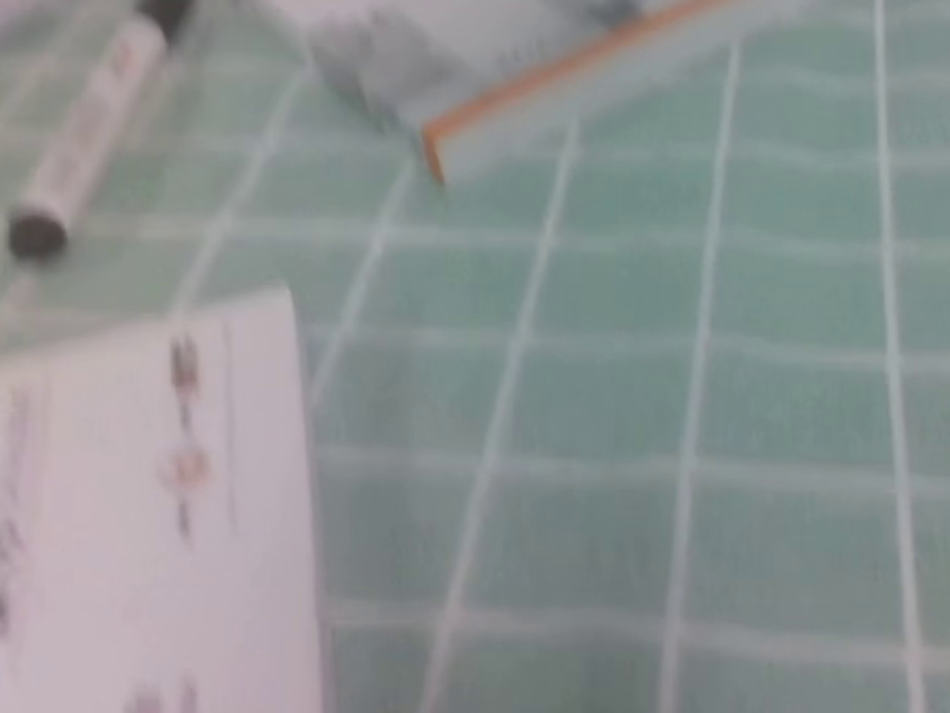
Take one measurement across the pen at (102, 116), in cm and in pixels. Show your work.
Real size ≈ 1.6 cm
Edge pixels: (76, 102), (123, 127)
Size in pixels = √((123 - 76)² + (127 - 102)²) = 53 px
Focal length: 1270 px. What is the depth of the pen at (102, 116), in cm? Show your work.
Depth = focal length · real size / size in pixels = 1270 · 1.6 / 53 = 38.3 cm
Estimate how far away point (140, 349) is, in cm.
31.3
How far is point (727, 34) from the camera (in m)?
0.424
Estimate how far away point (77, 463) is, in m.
0.288
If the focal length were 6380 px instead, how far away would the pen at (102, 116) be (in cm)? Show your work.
Depth = focal length · real size / size in pixels = 6380 · 1.6 / 53 = 192.6 cm
